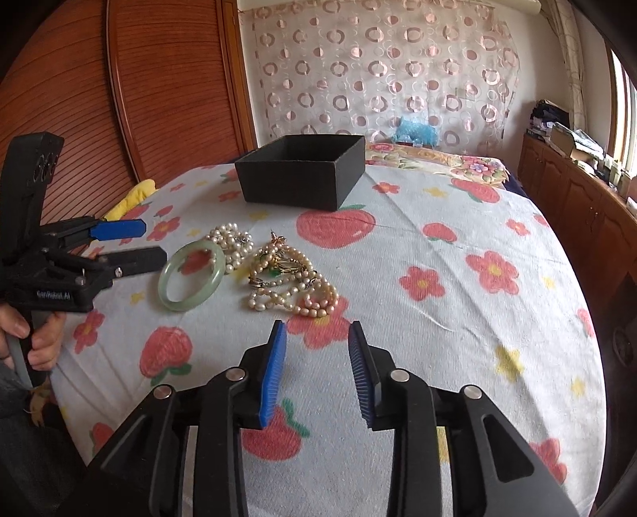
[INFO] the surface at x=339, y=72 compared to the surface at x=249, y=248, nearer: surface at x=249, y=248
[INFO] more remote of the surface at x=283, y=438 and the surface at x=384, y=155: surface at x=384, y=155
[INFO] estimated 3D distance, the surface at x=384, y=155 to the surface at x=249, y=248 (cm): 120.6
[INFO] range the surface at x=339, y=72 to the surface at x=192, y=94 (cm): 130.2
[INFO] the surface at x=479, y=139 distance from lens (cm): 147.1
